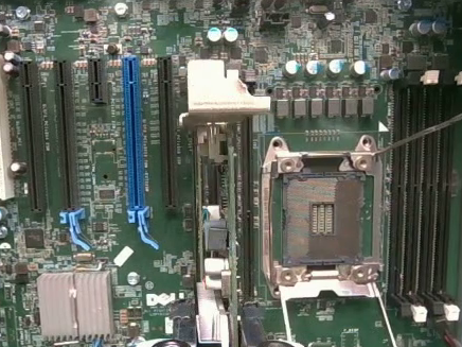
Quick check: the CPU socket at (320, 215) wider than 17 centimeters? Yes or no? no
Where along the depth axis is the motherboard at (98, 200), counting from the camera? approx. 26.1 centimeters
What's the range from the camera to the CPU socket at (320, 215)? approx. 26.3 centimeters
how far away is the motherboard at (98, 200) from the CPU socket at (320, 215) approx. 14.0 centimeters
